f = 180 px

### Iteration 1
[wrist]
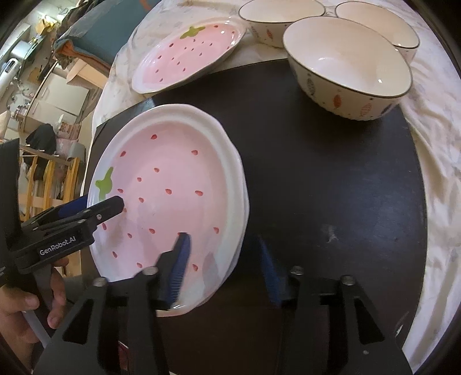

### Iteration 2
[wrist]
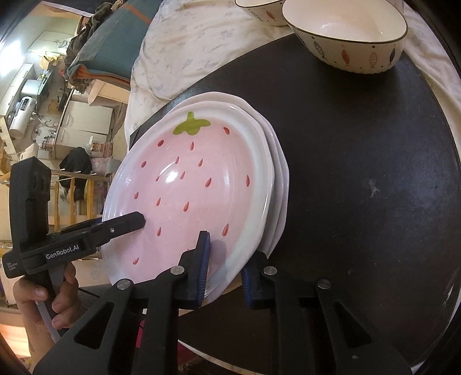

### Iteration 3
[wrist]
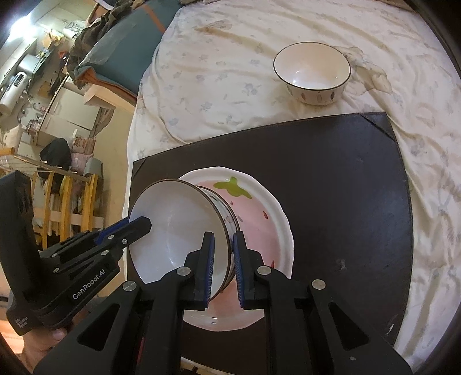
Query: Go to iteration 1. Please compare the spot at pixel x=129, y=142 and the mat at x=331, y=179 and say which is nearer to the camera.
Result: the mat at x=331, y=179
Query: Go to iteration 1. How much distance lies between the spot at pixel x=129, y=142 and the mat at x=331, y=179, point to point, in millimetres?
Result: 202 mm
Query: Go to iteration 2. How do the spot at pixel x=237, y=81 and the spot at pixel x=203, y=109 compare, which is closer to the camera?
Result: the spot at pixel x=203, y=109
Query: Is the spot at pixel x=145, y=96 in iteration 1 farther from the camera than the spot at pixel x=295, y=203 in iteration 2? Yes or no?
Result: yes
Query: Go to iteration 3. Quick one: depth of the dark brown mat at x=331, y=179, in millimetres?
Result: 186 mm
